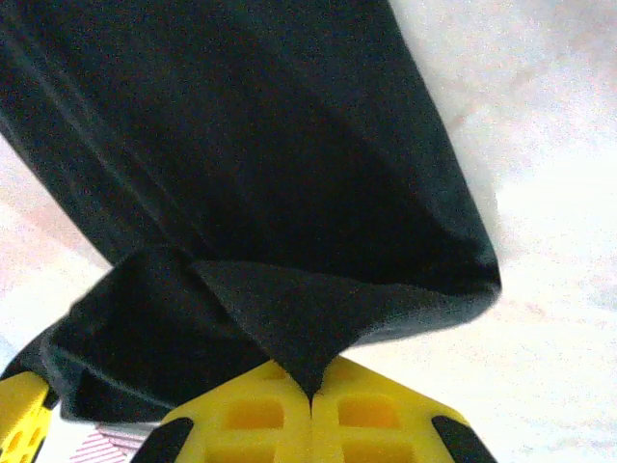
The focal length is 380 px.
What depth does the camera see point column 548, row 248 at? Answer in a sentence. The z-distance from the camera to point column 548, row 248 is 6 inches.
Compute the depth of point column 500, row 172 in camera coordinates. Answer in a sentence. Measured from the camera, point column 500, row 172 is 5 inches away.
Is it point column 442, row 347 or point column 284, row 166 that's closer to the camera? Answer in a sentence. Weighing point column 442, row 347 against point column 284, row 166 for camera distance, the nearer is point column 284, row 166.
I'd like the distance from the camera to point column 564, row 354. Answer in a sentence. Point column 564, row 354 lies at roughly 7 inches from the camera.
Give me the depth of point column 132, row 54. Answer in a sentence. Point column 132, row 54 lies at roughly 7 inches from the camera.
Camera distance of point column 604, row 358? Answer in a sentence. From where the picture was taken, point column 604, row 358 is about 7 inches away.
